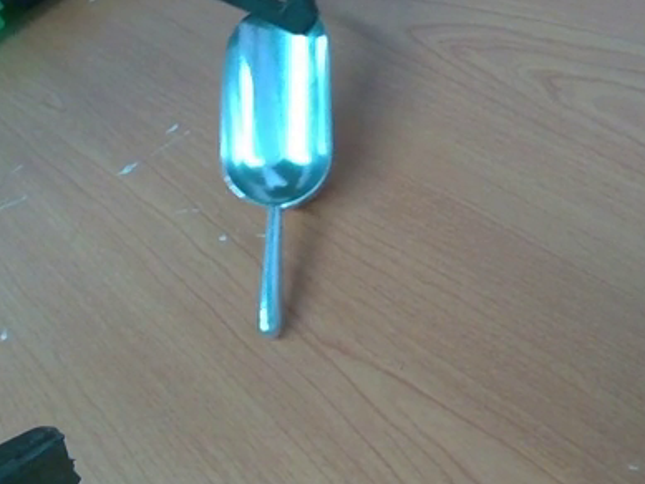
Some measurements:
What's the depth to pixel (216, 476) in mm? About 292 mm
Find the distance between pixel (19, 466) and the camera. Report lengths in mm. About 84 mm
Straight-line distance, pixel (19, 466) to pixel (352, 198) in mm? About 278 mm
